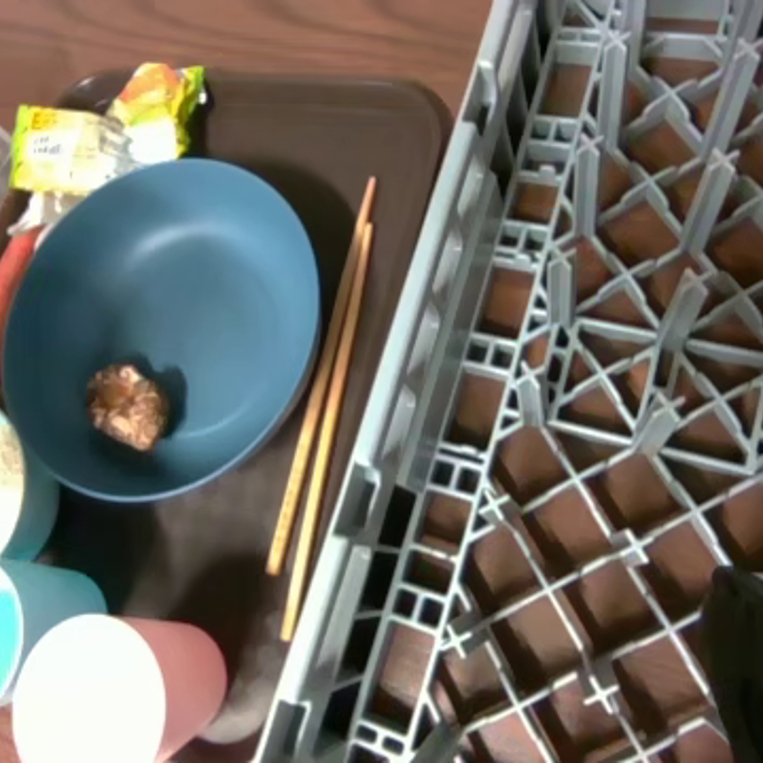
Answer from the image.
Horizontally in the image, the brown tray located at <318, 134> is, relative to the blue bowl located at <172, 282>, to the right.
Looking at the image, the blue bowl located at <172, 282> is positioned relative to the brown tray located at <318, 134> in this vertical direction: down.
